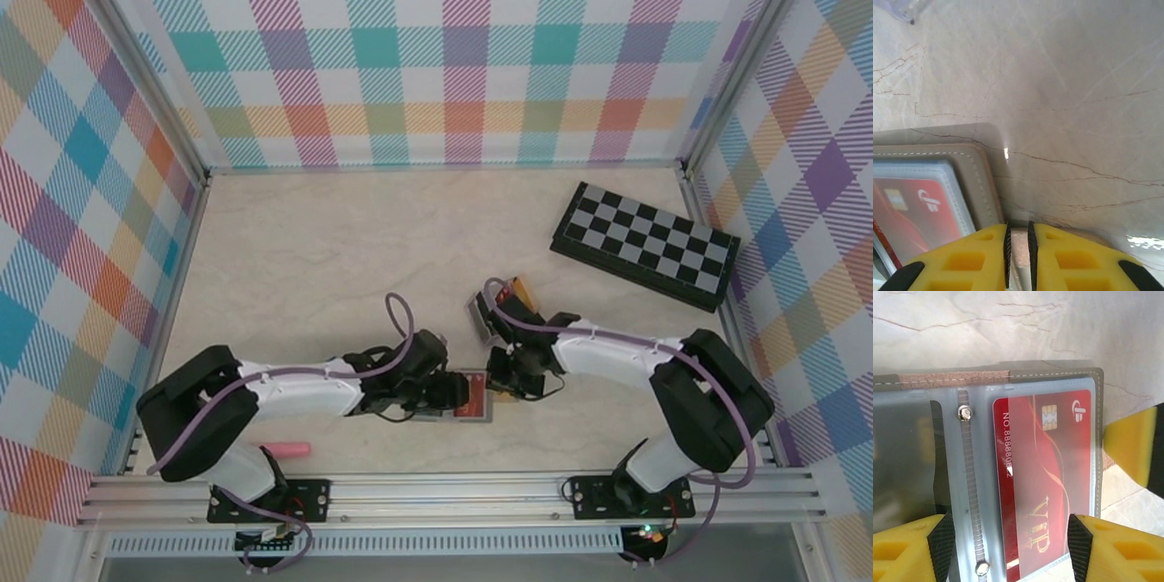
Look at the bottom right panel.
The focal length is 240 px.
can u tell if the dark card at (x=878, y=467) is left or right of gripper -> Left, no doubt.
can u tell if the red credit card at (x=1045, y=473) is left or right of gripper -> Right, no doubt.
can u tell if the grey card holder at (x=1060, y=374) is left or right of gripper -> Right, no doubt.
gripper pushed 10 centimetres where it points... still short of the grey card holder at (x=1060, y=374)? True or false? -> false
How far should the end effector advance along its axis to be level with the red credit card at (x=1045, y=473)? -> Something like 2.4 centimetres.
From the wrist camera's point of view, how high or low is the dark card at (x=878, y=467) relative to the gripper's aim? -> That's 2.8 centimetres up, gripper frame.
